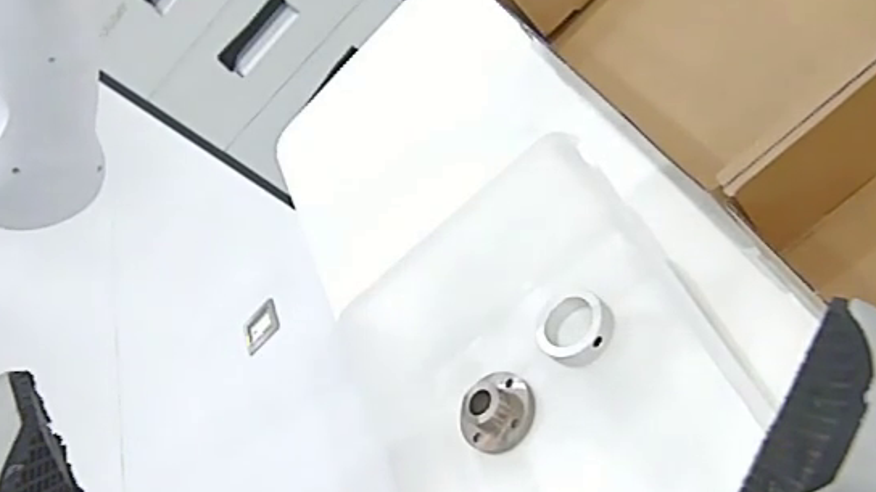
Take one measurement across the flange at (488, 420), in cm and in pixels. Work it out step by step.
Real span ≈ 5.5 cm
Edge pixels: (467, 442), (525, 384)
Span in pixels = √((525 − 467)² + (442 − 384)²) = 82 px
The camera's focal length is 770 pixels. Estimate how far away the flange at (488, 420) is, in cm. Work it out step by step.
Distance = focal length × real span / span in pixels = 770 × 5.5 / 82 = 51.6 cm
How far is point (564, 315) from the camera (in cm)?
51.8
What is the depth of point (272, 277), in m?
2.35
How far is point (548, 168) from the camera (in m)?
0.47
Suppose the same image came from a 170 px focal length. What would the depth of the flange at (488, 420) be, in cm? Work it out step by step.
Distance = focal length × real span / span in pixels = 170 × 5.5 / 82 = 11.4 cm
